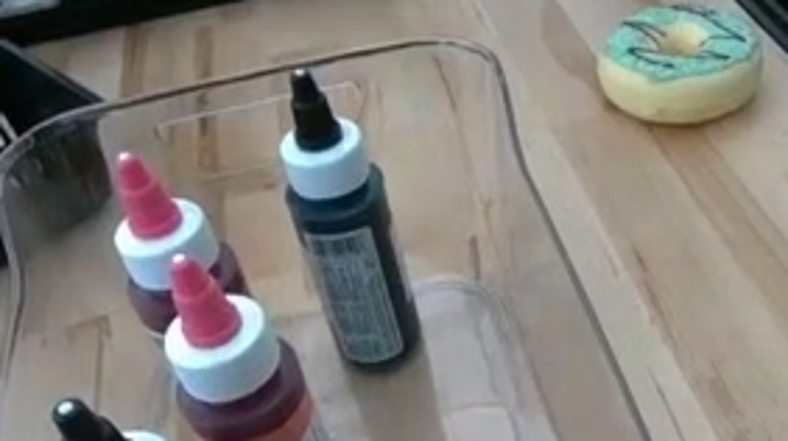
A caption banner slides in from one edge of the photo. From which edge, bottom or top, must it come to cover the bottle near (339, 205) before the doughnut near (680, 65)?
bottom
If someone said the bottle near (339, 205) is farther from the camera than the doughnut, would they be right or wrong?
wrong
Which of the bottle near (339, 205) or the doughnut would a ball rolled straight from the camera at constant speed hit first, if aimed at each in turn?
the bottle
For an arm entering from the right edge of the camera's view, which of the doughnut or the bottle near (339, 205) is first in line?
the doughnut
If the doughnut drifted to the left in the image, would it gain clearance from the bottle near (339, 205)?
no
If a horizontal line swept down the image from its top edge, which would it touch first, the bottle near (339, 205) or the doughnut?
the doughnut
